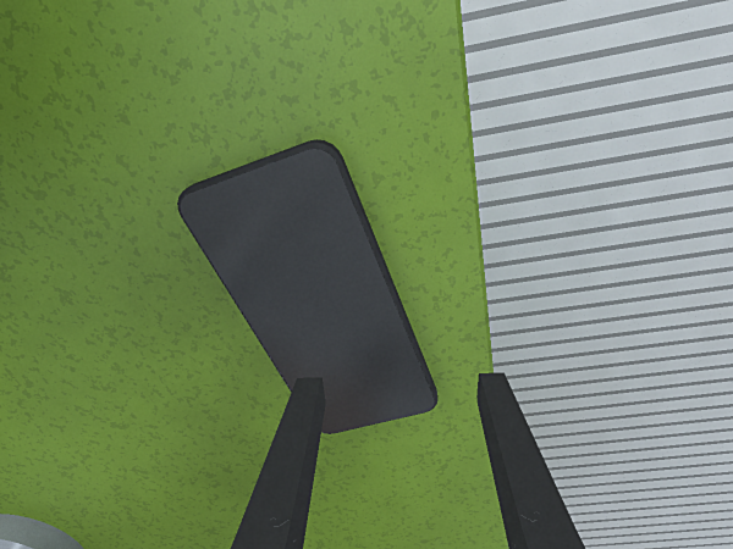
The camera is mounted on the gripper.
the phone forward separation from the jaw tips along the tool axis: 8.5 cm
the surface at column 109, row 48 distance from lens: 16.6 cm
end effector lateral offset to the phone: left 3.8 cm
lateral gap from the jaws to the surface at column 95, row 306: left 15.0 cm
